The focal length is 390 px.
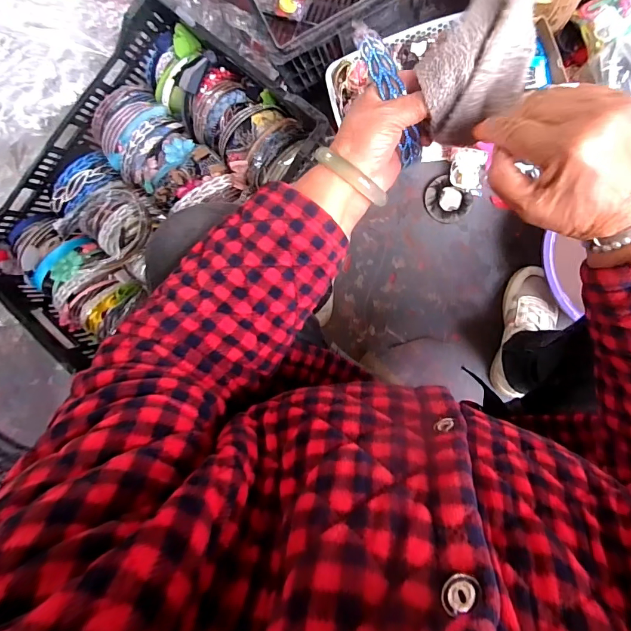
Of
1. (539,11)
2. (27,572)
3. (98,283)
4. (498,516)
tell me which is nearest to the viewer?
(27,572)

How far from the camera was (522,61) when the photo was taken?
25.8 cm

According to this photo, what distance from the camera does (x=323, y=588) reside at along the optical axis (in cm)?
17.2

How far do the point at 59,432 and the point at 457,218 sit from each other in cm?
70.6

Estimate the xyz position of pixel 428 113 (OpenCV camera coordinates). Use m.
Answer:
(0.093, -0.165, 0.291)

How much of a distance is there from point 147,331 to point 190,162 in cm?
46.1

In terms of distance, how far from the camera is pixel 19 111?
2.254 ft

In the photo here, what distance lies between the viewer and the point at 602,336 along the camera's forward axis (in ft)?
0.885

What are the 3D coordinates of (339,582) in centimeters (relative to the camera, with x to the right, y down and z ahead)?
(1.1, 10.2, 17.4)

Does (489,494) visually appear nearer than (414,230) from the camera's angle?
Yes

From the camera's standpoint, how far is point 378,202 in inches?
12.83

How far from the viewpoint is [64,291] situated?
30.32 inches

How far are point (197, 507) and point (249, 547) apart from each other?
0.126 ft

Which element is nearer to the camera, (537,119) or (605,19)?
(537,119)

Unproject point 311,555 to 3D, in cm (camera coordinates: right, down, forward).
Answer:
(0.0, 9.8, 18.4)

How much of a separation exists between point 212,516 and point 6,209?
818mm

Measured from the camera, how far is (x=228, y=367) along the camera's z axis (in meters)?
0.319

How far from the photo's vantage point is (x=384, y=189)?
1.093 ft

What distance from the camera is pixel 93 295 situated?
2.501 feet

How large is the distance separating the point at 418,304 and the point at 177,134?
1.833ft

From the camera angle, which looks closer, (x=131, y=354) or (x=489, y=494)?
(x=489, y=494)

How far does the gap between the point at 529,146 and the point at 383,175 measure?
0.126 meters

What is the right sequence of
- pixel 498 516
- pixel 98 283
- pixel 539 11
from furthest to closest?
pixel 98 283 → pixel 539 11 → pixel 498 516
